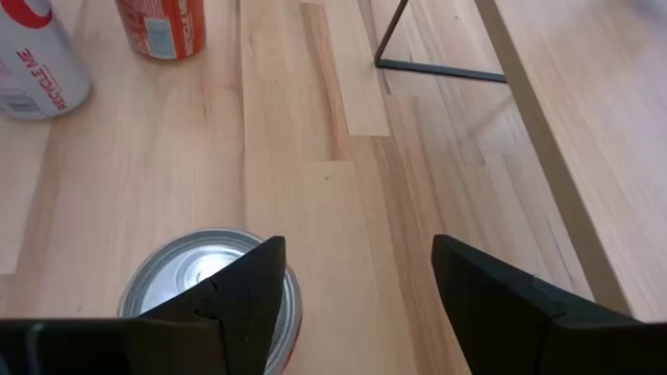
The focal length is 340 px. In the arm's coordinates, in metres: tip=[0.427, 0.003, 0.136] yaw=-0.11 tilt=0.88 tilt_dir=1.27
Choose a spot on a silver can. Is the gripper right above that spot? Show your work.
Silver can: pixel (198, 254)
Where the gripper would land: (300, 315)
Offset right in the picture: about -0.052 m
Offset up in the picture: about 0.000 m
Picture right, in the arm's axes = (cos(yaw), sin(yaw)) = (cos(-0.11), sin(-0.11)) = (0.994, -0.110)
Picture up, in the arm's axes = (-sin(yaw), cos(yaw)) = (0.110, 0.994)
Move = offset right * picture right + offset up * picture up = -0.052 * (0.994, -0.110) + 0.000 * (0.110, 0.994) = (-0.052, 0.006) m
Goal = tip + move = (0.427, 0.003) + (-0.052, 0.006) = (0.375, 0.009) m
Length of the move = sqrt((-0.052)^2 + 0.006^2) = 0.052 m
Lined up (within 0.02 m)? 0.052 >= 0.02, so no
